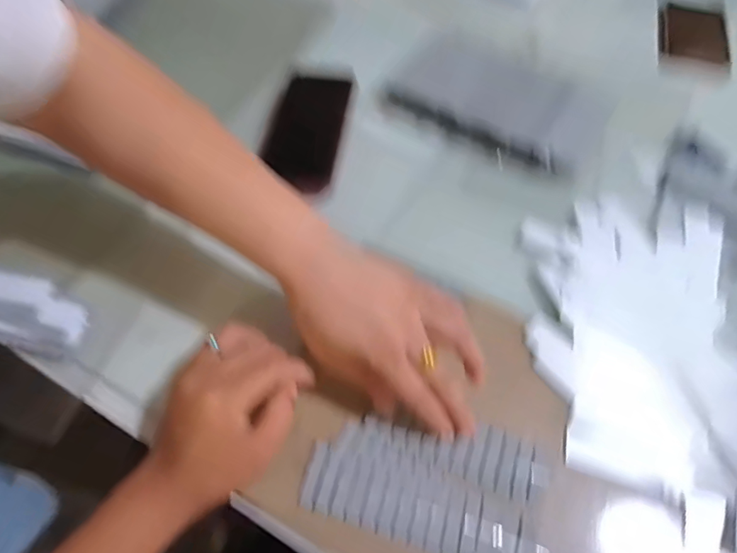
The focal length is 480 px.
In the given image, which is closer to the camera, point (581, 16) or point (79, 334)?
point (79, 334)

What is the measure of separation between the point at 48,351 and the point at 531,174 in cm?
45.0

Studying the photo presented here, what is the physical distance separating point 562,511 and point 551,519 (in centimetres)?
1.1

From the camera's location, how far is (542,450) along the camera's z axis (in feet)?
1.11

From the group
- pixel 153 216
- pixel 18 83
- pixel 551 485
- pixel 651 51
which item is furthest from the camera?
pixel 651 51

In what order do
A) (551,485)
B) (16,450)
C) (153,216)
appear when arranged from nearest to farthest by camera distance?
(551,485) → (153,216) → (16,450)

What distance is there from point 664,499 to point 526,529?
9.8cm

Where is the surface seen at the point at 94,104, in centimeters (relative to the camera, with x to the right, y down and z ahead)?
(-17.0, -10.6, 29.0)

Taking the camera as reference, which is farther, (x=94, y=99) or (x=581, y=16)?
(x=581, y=16)

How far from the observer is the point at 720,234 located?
44.0 centimetres

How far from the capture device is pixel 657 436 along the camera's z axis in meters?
0.35

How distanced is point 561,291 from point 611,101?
25.4 centimetres

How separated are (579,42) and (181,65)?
715mm

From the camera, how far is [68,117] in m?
0.29

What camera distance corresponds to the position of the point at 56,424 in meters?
0.91

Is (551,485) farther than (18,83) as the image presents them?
Yes

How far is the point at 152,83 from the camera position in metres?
0.29

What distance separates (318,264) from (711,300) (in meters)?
0.34

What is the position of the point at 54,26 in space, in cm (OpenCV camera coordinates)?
(-17.7, -14.1, 26.3)

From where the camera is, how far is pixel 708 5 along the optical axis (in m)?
0.66

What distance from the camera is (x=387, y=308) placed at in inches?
12.01

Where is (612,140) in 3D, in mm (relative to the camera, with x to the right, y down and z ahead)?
(254, -142, 501)

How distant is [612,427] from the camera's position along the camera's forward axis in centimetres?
35.4
